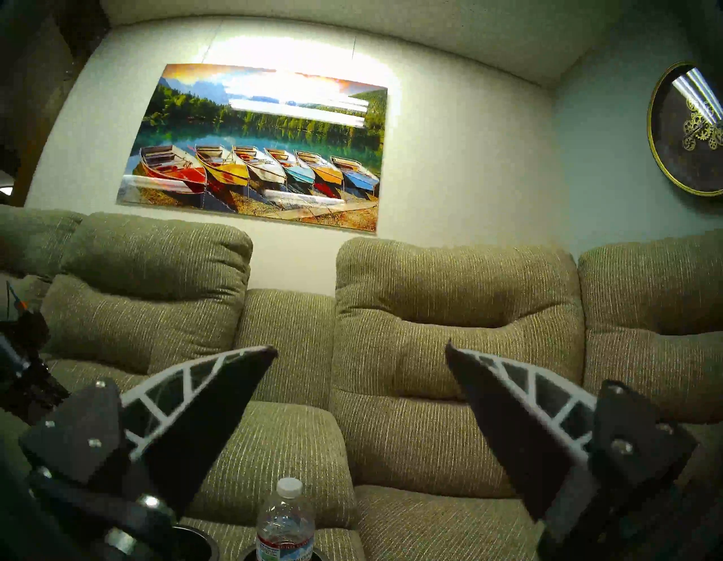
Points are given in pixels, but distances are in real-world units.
Question: What is the Euclidean distance between pixel [464, 420] and pixel [256, 295]? Tell me briefly.
Answer: About 27.3 inches apart.

Question: Does pixel [464, 420] sit beyond the 13 inches mark from the camera?
Answer: yes

Question: Find the depth of pixel [379, 520]. Tell me briefly.
Answer: I'd estimate 16.8 inches.

Question: Distance of pixel [256, 295] from the lens? Tell me briefly.
Answer: Pixel [256, 295] sits about 34.5 inches away.

Question: Determine whether pixel [124, 274] or pixel [345, 4] is closer to the camera. Tell me briefly.
Answer: Pixel [124, 274], it seems.

Question: I want to know how far pixel [513, 280] is from pixel [379, 520]. Tell me briefly.
Answer: I'd say 25.2 inches.

Question: So how far away from us is pixel [513, 280] in this picture? Tell me briefly.
Answer: Looks like 28.2 inches.

